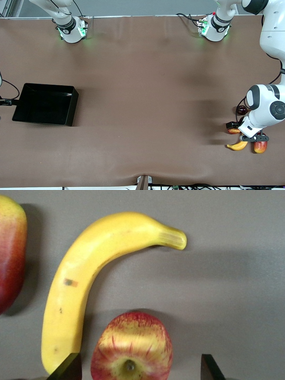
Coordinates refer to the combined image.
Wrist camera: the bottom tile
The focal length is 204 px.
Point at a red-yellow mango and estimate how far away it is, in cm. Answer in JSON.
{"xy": [2, 254], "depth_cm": 17.3}
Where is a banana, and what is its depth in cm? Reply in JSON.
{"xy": [89, 286], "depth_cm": 19.0}
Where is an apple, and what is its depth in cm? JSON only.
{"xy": [132, 365], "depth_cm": 16.4}
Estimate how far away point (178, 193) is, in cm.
20.1
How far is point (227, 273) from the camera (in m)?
0.207
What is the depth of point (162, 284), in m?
0.212
